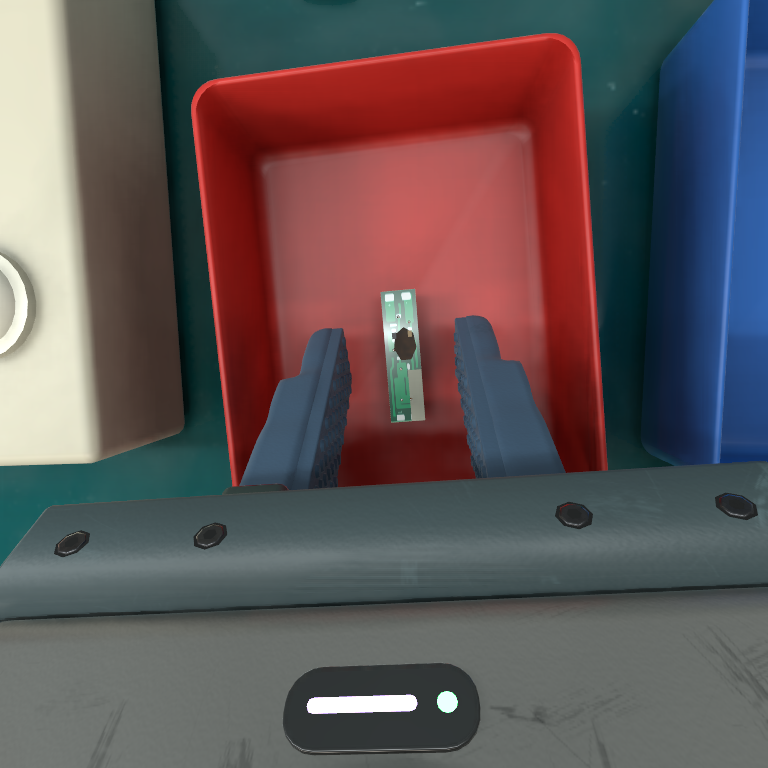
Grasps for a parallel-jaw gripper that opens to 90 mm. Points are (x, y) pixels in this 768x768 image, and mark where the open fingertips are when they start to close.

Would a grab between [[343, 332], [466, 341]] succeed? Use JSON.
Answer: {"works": true}

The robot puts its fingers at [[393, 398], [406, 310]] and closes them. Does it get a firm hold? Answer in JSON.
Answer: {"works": false, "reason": "too_narrow"}

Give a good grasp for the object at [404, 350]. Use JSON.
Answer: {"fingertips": [[358, 356], [452, 353]]}

